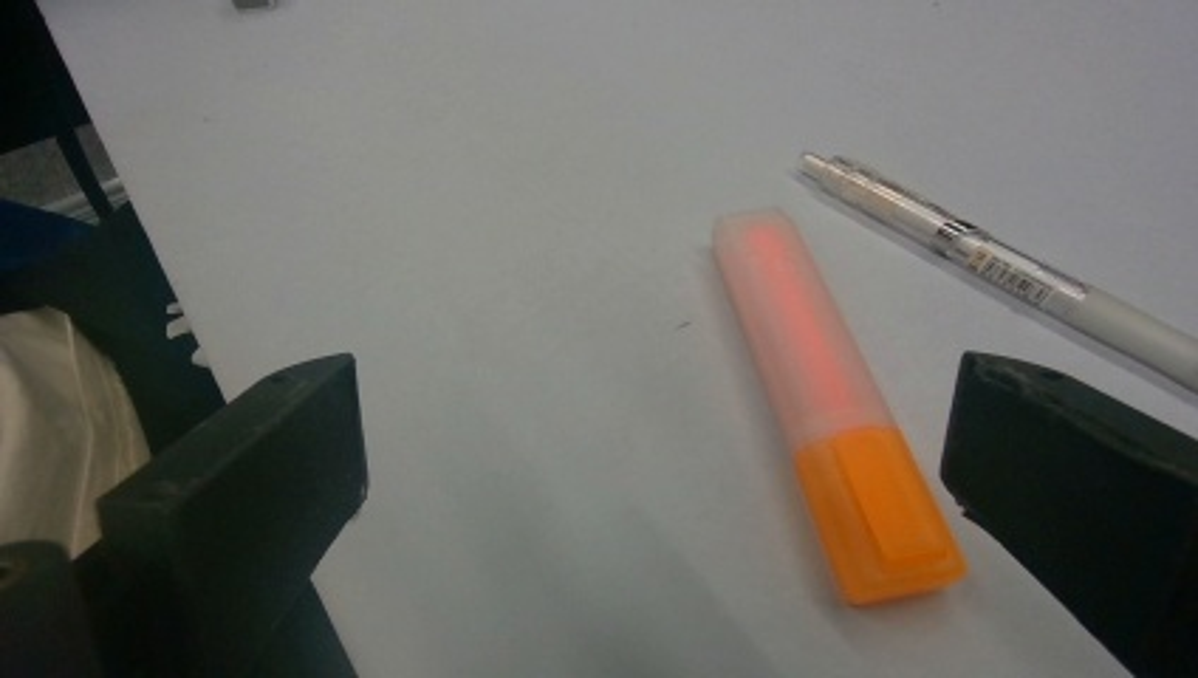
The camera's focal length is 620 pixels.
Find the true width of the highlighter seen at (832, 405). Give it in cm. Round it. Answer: 3 cm
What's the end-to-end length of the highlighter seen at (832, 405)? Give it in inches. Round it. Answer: 5 in
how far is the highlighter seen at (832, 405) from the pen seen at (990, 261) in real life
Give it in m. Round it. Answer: 0.08 m
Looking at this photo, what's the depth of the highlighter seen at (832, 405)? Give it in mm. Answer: 154 mm
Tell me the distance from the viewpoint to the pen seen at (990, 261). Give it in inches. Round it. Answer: 7 in
